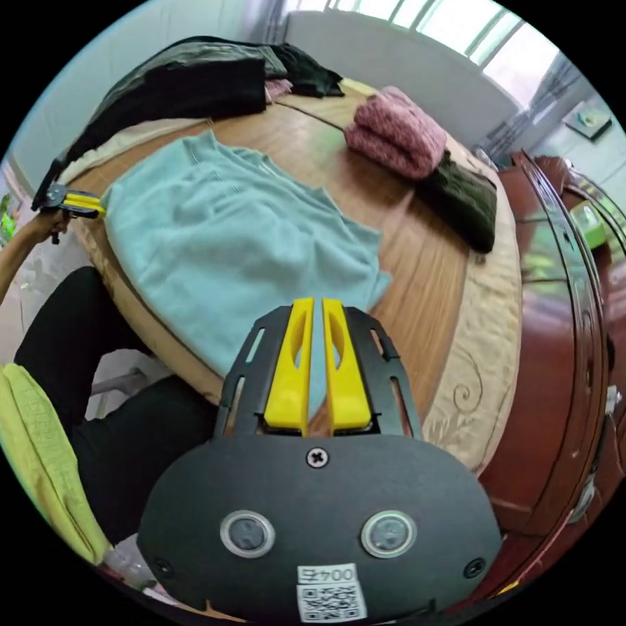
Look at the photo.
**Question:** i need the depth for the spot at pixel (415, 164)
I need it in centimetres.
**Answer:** The spot at pixel (415, 164) sits about 40 centimetres away.

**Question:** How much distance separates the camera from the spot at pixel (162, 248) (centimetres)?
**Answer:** About 26 centimetres.

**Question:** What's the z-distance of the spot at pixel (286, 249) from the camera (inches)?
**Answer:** About 12 inches from the camera.

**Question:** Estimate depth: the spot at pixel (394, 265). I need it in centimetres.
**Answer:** Looks like 40 centimetres.

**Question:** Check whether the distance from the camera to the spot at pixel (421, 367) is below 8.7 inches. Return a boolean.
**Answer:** false

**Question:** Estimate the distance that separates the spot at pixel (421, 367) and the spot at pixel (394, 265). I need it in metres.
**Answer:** Roughly 0.22 metres.

